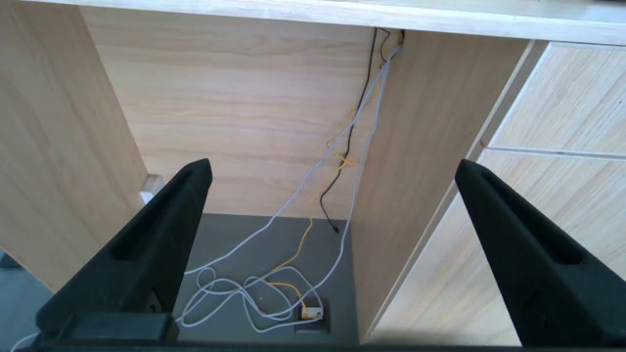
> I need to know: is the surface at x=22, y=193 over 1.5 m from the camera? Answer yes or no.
No
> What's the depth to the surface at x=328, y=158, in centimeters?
Approximately 111.1 cm
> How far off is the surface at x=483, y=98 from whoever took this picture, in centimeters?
Approximately 42.0 cm
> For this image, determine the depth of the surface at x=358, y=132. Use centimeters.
Approximately 101.7 cm
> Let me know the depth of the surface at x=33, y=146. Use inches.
Approximately 27.1 in
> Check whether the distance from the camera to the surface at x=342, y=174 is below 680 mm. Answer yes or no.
No
